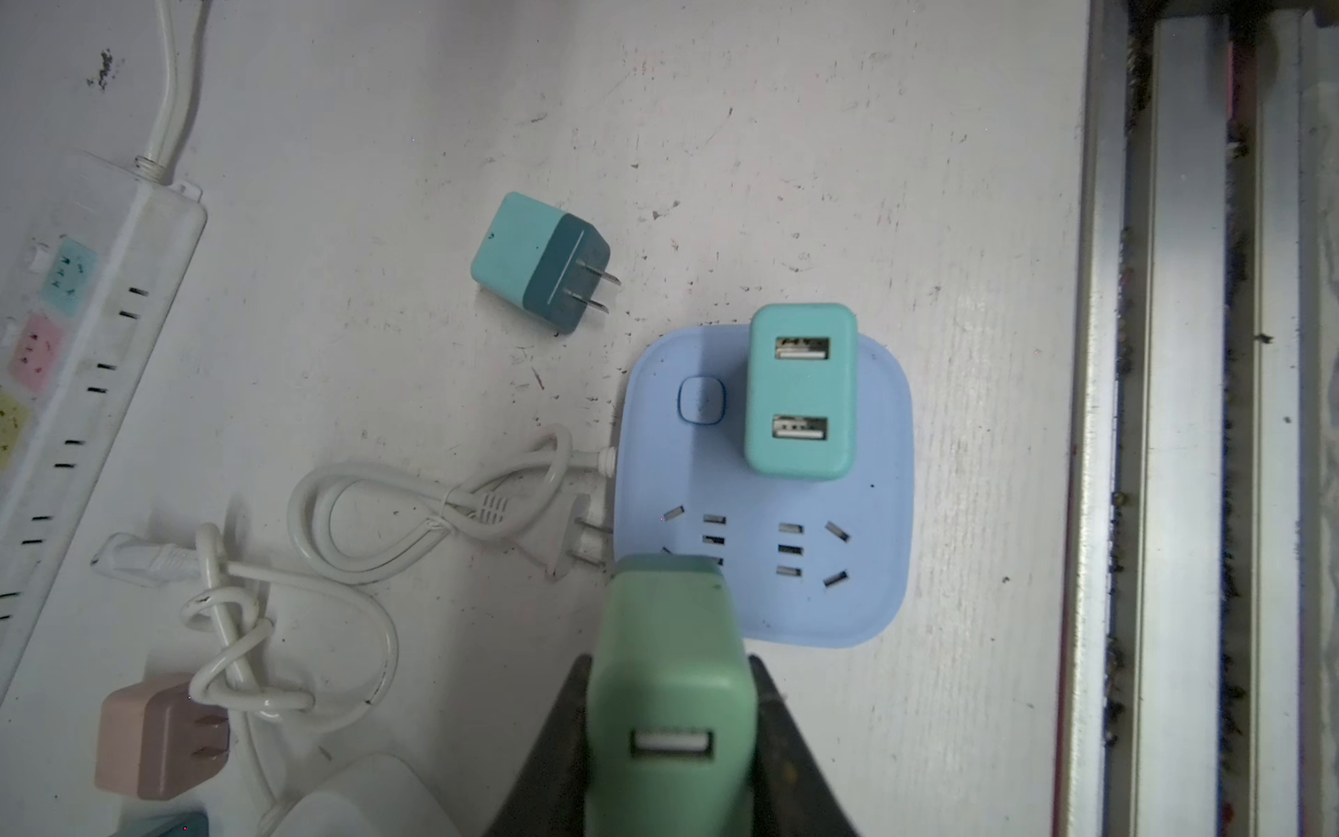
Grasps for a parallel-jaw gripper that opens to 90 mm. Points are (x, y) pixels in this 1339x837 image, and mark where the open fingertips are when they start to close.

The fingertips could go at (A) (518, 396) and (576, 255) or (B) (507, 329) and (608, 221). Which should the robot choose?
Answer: B

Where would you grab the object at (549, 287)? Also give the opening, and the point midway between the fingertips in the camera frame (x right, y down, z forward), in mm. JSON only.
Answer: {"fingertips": [[526, 343], [593, 209]], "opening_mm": 63, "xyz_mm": [-47, -55, 210]}

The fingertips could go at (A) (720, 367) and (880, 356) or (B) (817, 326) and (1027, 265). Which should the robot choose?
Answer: A

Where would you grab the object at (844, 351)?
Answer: [[714, 408], [884, 408]]

